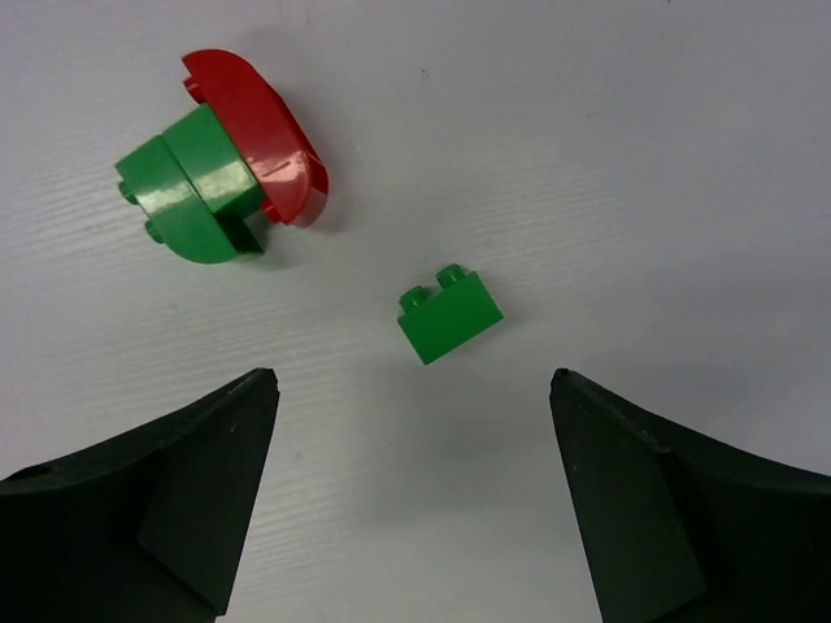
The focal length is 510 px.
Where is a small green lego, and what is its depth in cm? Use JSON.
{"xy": [451, 316], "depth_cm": 17.2}
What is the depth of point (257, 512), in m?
0.21
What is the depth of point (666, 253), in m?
0.20
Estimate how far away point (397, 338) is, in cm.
20.5
